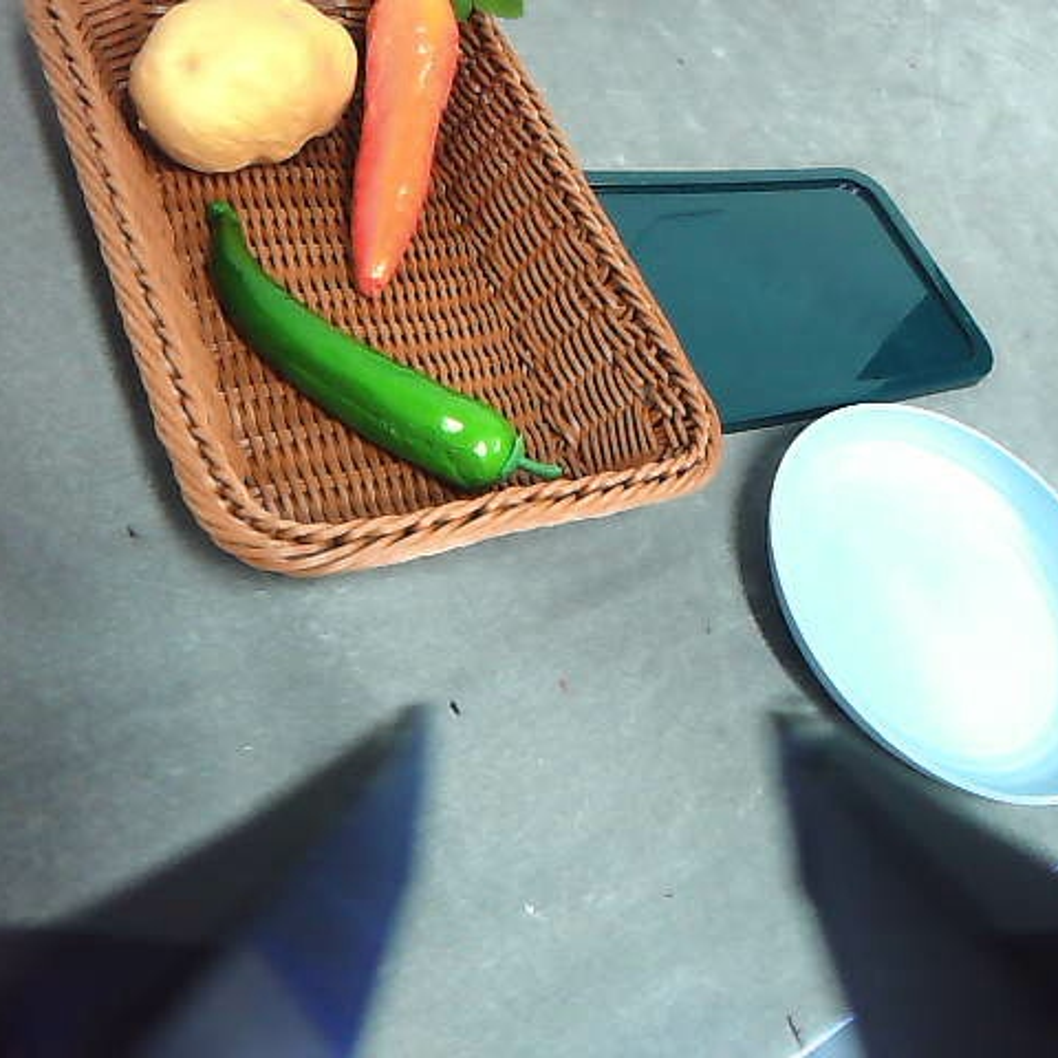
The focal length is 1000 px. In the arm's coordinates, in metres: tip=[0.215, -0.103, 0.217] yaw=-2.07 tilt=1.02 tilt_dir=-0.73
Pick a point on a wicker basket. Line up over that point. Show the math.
Wicker basket: at (622, 331)
Going straight down, the gripper lands at: (354, 1014)
Offset right in the picture ~ 0.059 m
Offset up in the picture ~ 0.240 m
Picture right, in the arm's axes = (cos(yaw), sin(yaw)) = (cos(-2.07), sin(-2.07)) = (-0.479, -0.878)
Picture up, in the arm's axes = (-sin(yaw), cos(yaw)) = (0.878, -0.479)
Move = offset right * picture right + offset up * picture up = 0.059 * (-0.479, -0.878) + 0.240 * (0.878, -0.479) = (0.182, -0.167) m
New position = tip + move = (0.215, -0.103) + (0.182, -0.167) = (0.397, -0.270) m
Distance to move = sqrt(0.182**2 + (-0.167)**2) = 0.247 m
Lined up before the move (within 0.02 m)? 0.247 >= 0.02, so no
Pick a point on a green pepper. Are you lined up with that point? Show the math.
Green pepper: at (351, 382)
Going straight down, the gripper lands at: (354, 1014)
Offset right in the picture ~ -0.037 m
Offset up in the picture ~ 0.197 m
Picture right, in the arm's axes = (cos(yaw), sin(yaw)) = (cos(-2.07), sin(-2.07)) = (-0.479, -0.878)
Picture up, in the arm's axes = (-sin(yaw), cos(yaw)) = (0.878, -0.479)
Move = offset right * picture right + offset up * picture up = -0.037 * (-0.479, -0.878) + 0.197 * (0.878, -0.479) = (0.191, -0.062) m
New position = tip + move = (0.215, -0.103) + (0.191, -0.062) = (0.406, -0.165) m
Distance to move = sqrt(0.191**2 + (-0.062)**2) = 0.201 m
Lined up (within 0.02 m)? 0.201 >= 0.02, so no
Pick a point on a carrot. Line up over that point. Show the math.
Carrot: at (402, 131)
Going straight down, the gripper lands at: (354, 1014)
Offset right in the picture ~ -0.036 m (measured parallel to the ground, though from here the point appears right of the landing spot)
Offset up in the picture ~ 0.320 m
Picture right, in the arm's axes = (cos(yaw), sin(yaw)) = (cos(-2.07), sin(-2.07)) = (-0.479, -0.878)
Picture up, in the arm's axes = (-sin(yaw), cos(yaw)) = (0.878, -0.479)
Move = offset right * picture right + offset up * picture up = -0.036 * (-0.479, -0.878) + 0.320 * (0.878, -0.479) = (0.298, -0.122) m
New position = tip + move = (0.215, -0.103) + (0.298, -0.122) = (0.513, -0.225) m
Distance to move = sqrt(0.298**2 + (-0.122)**2) = 0.322 m
Lined up before the move (within 0.02 m)? 0.322 >= 0.02, so no
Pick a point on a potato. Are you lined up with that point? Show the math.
Potato: at (241, 76)
Going straight down, the gripper lands at: (354, 1014)
Offset right in the picture ~ -0.099 m
Offset up in the picture ~ 0.308 m
Picture right, in the arm's axes = (cos(yaw), sin(yaw)) = (cos(-2.07), sin(-2.07)) = (-0.479, -0.878)
Picture up, in the arm's axes = (-sin(yaw), cos(yaw)) = (0.878, -0.479)
Move = offset right * picture right + offset up * picture up = -0.099 * (-0.479, -0.878) + 0.308 * (0.878, -0.479) = (0.318, -0.061) m
New position = tip + move = (0.215, -0.103) + (0.318, -0.061) = (0.533, -0.164) m
Distance to move = sqrt(0.318**2 + (-0.061)**2) = 0.324 m
Lined up (within 0.02 m)? 0.324 >= 0.02, so no
